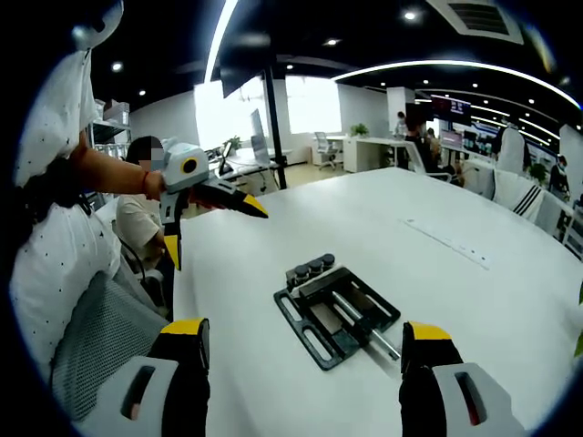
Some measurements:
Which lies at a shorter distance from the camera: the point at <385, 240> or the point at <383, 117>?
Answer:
The point at <385, 240>.
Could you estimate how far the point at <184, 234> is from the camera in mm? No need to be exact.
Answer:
533 millimeters.
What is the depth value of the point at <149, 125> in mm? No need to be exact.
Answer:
2839 millimeters.
